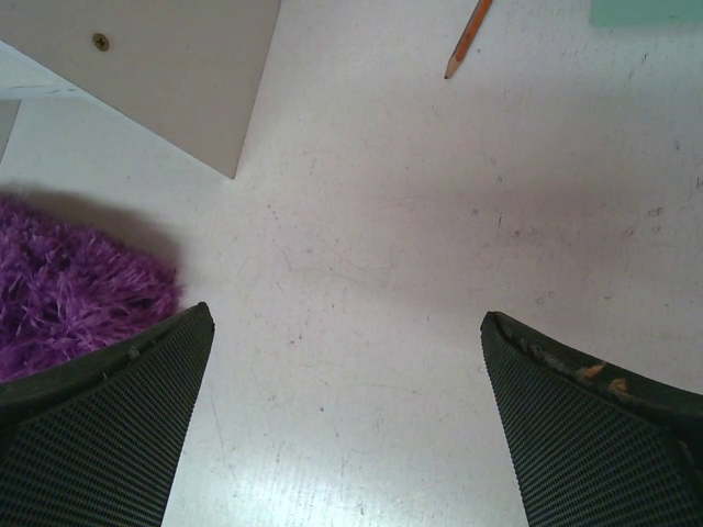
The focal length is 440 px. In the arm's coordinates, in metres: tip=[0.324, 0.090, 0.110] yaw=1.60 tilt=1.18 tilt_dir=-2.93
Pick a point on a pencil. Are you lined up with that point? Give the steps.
Pencil: at (467, 38)
Where the gripper would land, going straight down: (420, 344)
Gap right in the image ≈ 0.038 m
Gap up in the image ≈ 0.180 m
Image right, in the arm's axes = (cos(yaw), sin(yaw)) = (cos(1.60), sin(1.60)) = (-0.029, 1.000)
Image up, in the arm's axes = (-sin(yaw), cos(yaw)) = (-1.000, -0.029)
Move = gap right × image right + gap up × image up = 0.038 × (-0.029, 1.000) + 0.180 × (-1.000, -0.029) = (-0.181, 0.033) m
New position = tip + move = (0.324, 0.090) + (-0.181, 0.033) = (0.143, 0.123) m
Distance to move = √((-0.181)² + 0.033²) = 0.184 m
Lined up (within 0.02 m)? 0.184 ≥ 0.02, so no
